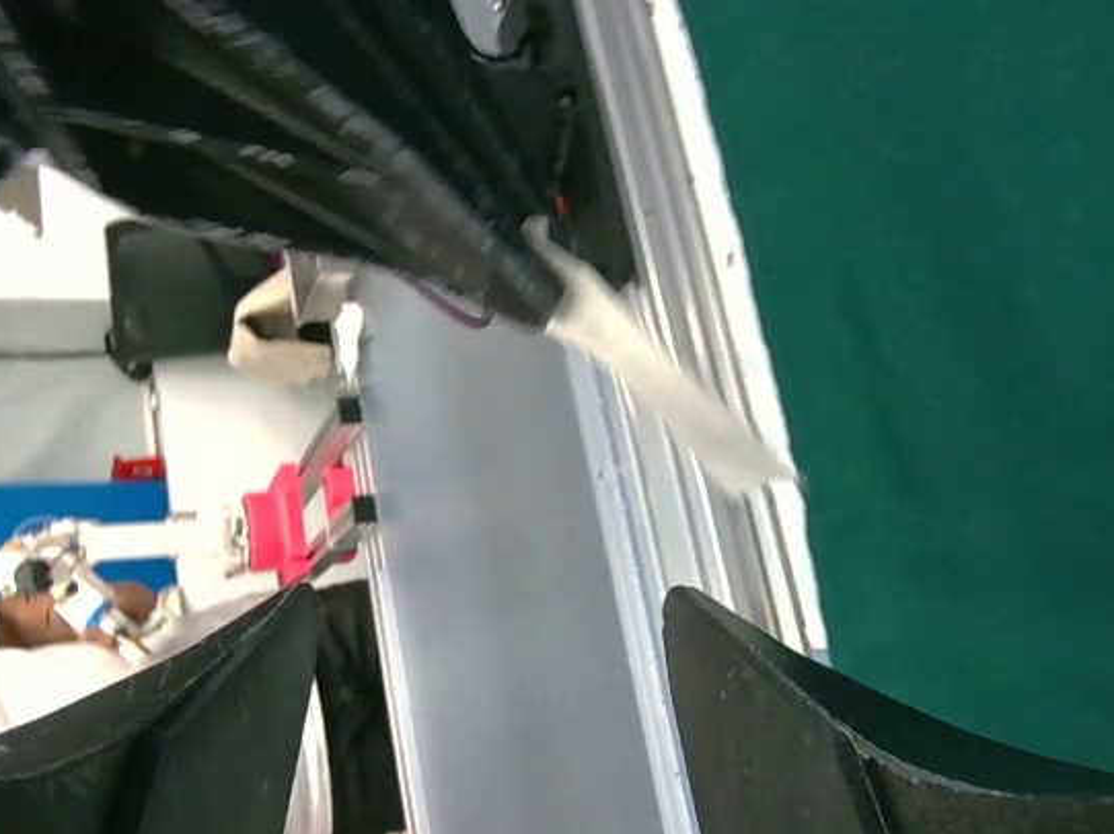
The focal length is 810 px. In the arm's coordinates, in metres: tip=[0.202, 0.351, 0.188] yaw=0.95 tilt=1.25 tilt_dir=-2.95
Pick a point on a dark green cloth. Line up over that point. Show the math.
Dark green cloth: at (930, 155)
Where the gripper would land: (1063, 526)
Error right in the picture ≈ -0.052 m
Error up in the picture ≈ 0.108 m
Picture right, in the arm's axes = (cos(yaw), sin(yaw)) = (cos(0.95), sin(0.95)) = (0.582, 0.813)
Picture up, in the arm's axes = (-sin(yaw), cos(yaw)) = (-0.813, 0.582)
Move = error right × picture right + error up × picture up = -0.052 × (0.582, 0.813) + 0.108 × (-0.813, 0.582) = (-0.118, 0.021) m
New position = tip + move = (0.202, 0.351) + (-0.118, 0.021) = (0.084, 0.372) m
Length of the move = √((-0.118)² + 0.021²) = 0.120 m
Lined up before the move (within 0.02 m)? 0.120 ≥ 0.02, so no
